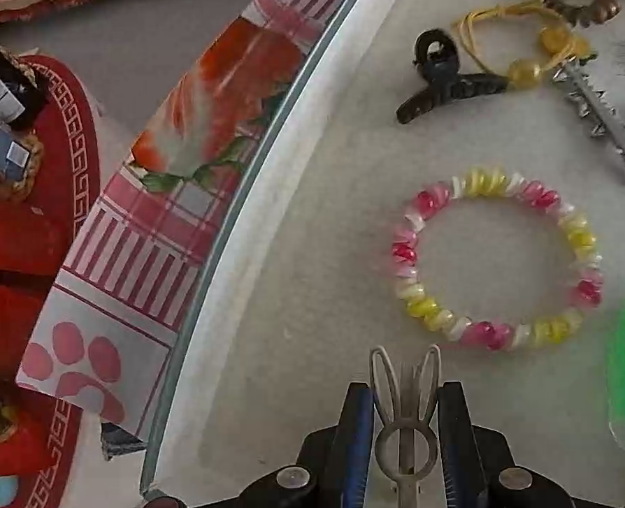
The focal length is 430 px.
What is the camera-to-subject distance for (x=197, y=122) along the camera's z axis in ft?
0.529

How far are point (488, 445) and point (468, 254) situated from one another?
0.229 ft

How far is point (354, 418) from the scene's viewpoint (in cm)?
9.9

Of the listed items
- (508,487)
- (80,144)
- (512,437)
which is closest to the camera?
(508,487)

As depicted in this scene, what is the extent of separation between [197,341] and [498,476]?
0.297 feet

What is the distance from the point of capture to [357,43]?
0.158 metres

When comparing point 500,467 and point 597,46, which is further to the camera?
point 597,46

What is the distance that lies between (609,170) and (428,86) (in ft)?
0.254

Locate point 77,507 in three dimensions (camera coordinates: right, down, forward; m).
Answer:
(-0.298, 0.282, 0.391)

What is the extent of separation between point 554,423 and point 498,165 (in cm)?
9.4

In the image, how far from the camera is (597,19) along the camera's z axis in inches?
5.52

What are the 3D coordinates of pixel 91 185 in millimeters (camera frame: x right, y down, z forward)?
(-252, -78, 436)

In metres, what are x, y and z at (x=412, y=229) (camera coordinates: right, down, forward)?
(0.033, -0.008, 0.139)

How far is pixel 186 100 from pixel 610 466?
0.684ft

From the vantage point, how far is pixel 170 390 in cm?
11.8

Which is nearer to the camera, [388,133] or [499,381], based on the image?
[499,381]

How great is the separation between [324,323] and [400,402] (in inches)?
1.43

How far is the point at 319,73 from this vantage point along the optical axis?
141mm

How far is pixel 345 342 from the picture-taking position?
0.140 metres

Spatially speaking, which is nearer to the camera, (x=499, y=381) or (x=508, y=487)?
(x=508, y=487)

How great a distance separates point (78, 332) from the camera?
0.457 feet

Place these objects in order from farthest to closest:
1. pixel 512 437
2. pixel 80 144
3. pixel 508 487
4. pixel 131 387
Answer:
pixel 80 144
pixel 131 387
pixel 512 437
pixel 508 487

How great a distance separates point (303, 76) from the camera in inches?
5.28
